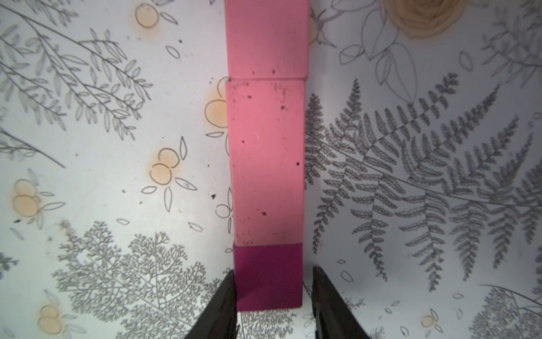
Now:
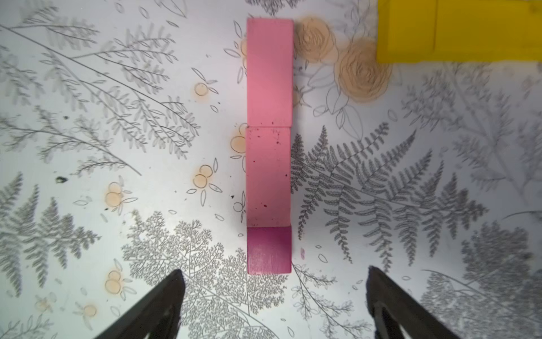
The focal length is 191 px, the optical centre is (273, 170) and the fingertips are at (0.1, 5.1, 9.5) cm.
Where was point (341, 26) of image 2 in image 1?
out of view
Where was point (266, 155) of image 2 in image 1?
[264, 130]
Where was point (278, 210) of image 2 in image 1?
[284, 219]
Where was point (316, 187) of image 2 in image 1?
[340, 178]
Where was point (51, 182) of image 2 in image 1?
out of view
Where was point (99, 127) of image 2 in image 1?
out of view
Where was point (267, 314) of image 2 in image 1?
out of view
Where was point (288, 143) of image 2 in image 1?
[301, 108]
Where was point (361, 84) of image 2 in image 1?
[420, 5]
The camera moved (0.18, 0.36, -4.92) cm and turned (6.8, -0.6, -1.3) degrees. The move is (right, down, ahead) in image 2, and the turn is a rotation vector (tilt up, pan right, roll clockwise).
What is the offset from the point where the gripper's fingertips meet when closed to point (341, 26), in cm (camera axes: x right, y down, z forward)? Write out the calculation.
Match in image 1: out of view, so can't triangulate
Depth ≈ 13.2 cm
Right of the camera ≈ 4.7 cm
Down from the camera ≈ -9.3 cm
From the fingertips = (right, down, depth) − fingertips = (4.7, -9.3, 13.2) − (0.1, 5.1, 9.5) = (4.6, -14.4, 3.7) cm
Between the fingers? no
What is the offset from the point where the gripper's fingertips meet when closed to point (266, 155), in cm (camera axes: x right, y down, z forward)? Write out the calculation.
Match in image 1: (264, 130)
Lens distortion: small
With the camera's turn undone = (264, 130) rotated by (-6.8, 0.6, 1.3) degrees = (267, 153)
Parallax in y = 153 − 155 = -2 px, too small to triangulate
Depth ≈ 12.1 cm
Right of the camera = (x − centre x) × depth ÷ focal length = (266 − 273) × 12.1 ÷ 191 = -0.4 cm
Down from the camera = (y − centre y) × depth ÷ focal length = (155 − 170) × 12.1 ÷ 191 = -1.0 cm
From the fingertips = (right, down, depth) − fingertips = (-0.4, -1.0, 12.1) − (0.1, 5.1, 9.5) = (-0.5, -6.1, 2.6) cm
Between the fingers? no
